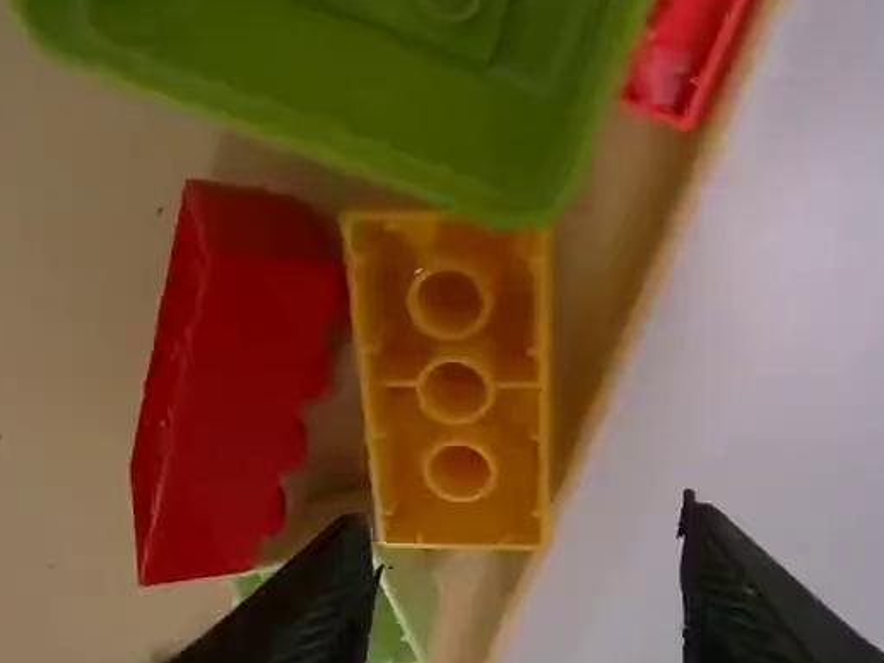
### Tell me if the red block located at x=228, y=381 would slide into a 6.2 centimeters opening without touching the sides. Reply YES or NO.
YES

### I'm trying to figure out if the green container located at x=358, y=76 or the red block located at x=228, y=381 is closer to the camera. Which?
green container

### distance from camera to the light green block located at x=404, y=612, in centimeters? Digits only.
13.1

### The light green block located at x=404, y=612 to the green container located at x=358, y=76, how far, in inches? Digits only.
4.0

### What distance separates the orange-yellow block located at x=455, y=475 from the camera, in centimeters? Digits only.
12.2

